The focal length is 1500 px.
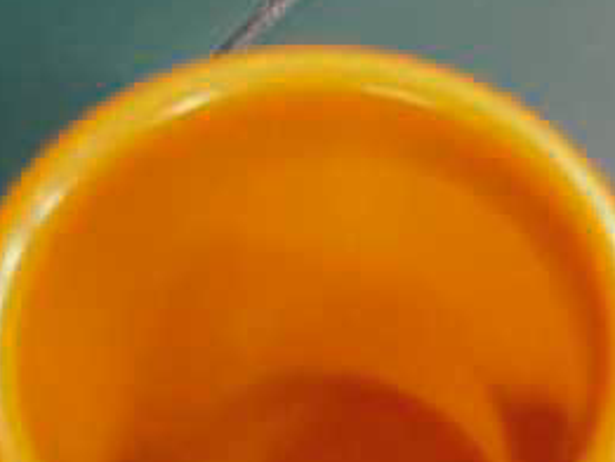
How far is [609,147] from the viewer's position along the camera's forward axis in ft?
0.67

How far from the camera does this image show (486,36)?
8.53 inches

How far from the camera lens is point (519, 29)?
21.7 centimetres

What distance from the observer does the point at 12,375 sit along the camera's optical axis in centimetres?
11.4

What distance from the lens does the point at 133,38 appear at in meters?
0.22

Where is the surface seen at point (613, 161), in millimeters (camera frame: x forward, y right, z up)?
(204, 41, 9)

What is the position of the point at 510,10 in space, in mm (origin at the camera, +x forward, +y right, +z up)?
(219, 29, 32)

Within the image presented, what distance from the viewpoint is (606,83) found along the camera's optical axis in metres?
0.21

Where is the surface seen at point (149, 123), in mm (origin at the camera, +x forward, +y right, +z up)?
(127, -13, 9)

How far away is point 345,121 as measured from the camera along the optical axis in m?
0.13

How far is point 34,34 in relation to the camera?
0.22 m

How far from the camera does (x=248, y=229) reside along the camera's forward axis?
5.56 inches
